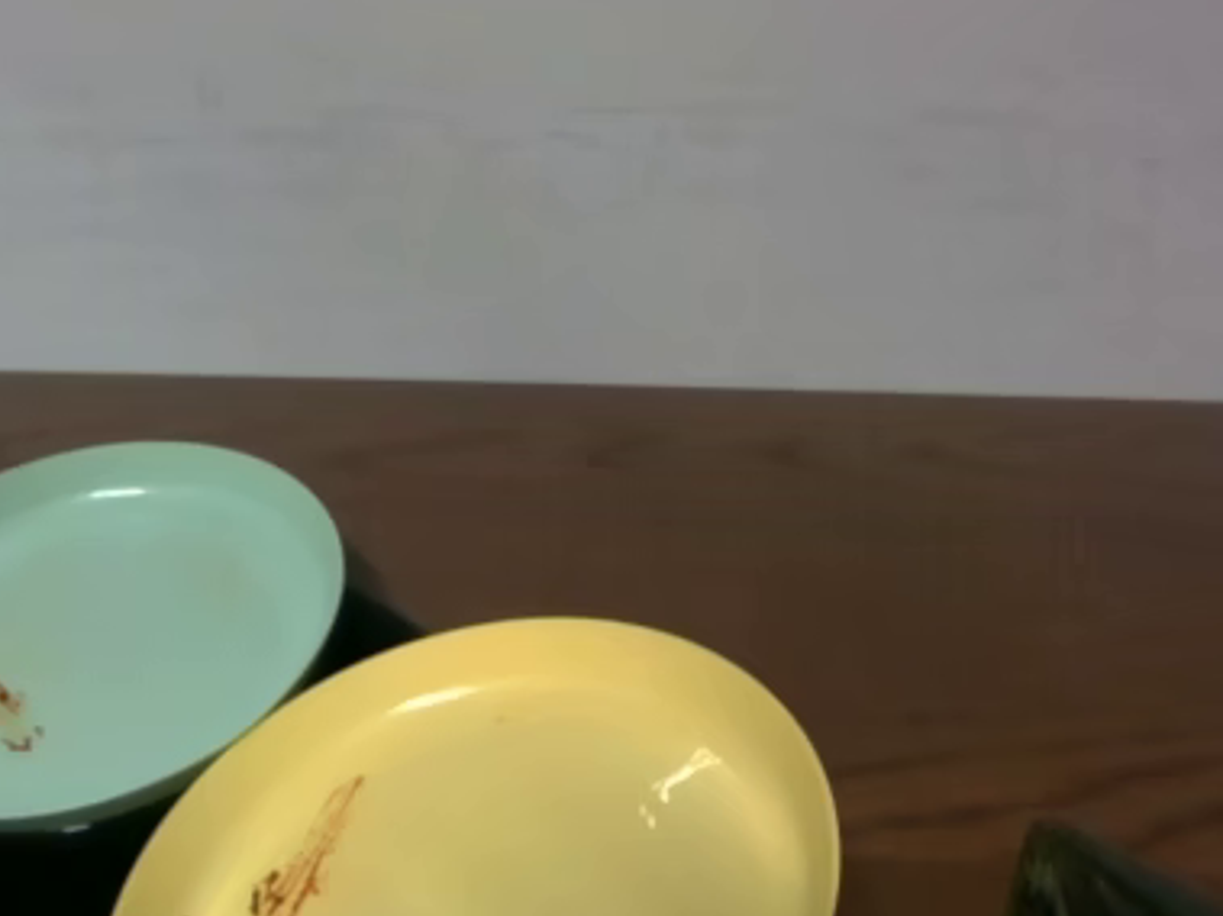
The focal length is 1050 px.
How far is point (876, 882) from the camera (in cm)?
29.8
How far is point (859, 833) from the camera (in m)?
0.314
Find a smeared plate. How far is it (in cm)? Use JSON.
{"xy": [79, 627], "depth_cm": 40.0}
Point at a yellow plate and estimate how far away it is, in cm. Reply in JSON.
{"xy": [479, 898], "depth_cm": 27.4}
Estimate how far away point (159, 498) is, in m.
0.436
